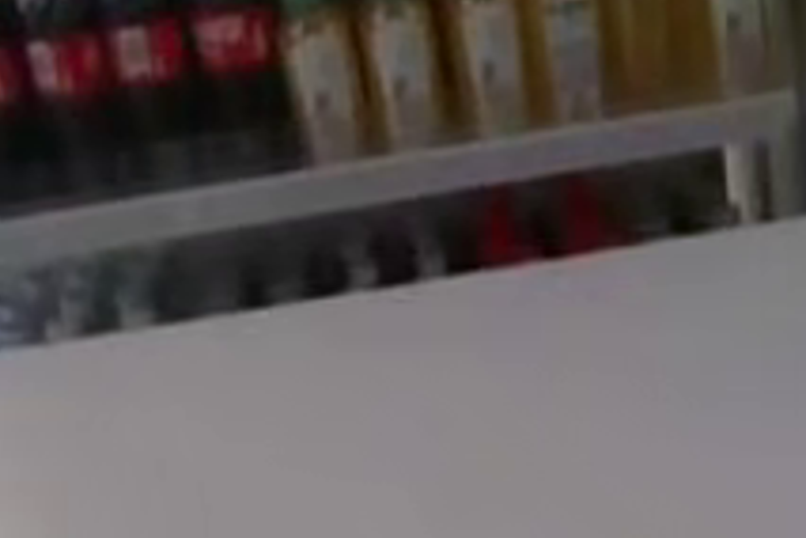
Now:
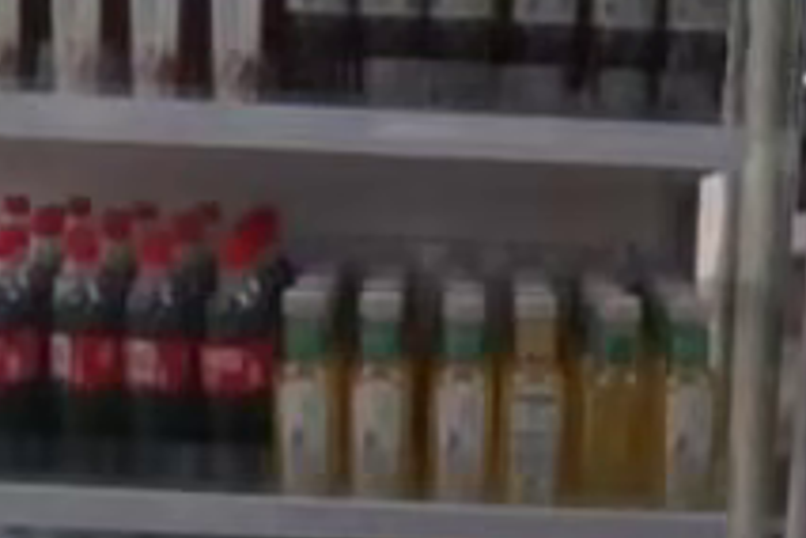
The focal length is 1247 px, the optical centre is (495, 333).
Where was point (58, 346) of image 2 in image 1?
[38, 56]
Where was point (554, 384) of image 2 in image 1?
out of view
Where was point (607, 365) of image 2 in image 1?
out of view
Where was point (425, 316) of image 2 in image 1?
out of view
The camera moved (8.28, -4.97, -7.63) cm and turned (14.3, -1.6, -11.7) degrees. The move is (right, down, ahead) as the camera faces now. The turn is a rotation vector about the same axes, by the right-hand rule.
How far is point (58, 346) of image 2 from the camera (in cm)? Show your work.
In image 1: (38, 56)
Lens distortion: small
Corrected for the turn = (38, 56) rotated by (-14.3, 1.6, 11.7) degrees = (122, 291)
Parallax in x = 122 - 58 = 64 px
Pixels from centre = 122 - 495 = -373 px
Depth = (focal length * move right - pixels from centre * move ahead) / parallax = (1247 * 8.28 - (-373) * (-7.63)) / 64 = (10325.16 - 2845.99) / 64 = 7479.17 / 64 = 116.9 cm
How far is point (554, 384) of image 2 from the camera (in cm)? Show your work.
In image 1: out of view, so can't triangulate
Estimated depth ~ 117.9 cm
